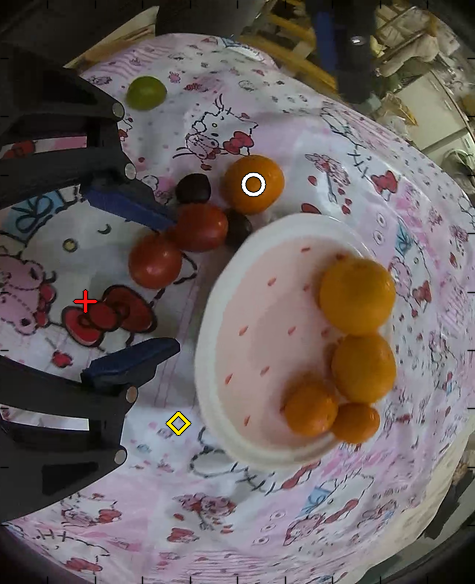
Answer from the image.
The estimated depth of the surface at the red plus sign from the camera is 0.11 metres.
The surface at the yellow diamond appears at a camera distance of 0.12 metres.
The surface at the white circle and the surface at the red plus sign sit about 0.12 metres from each other.
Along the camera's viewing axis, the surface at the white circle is 0.13 metres out.
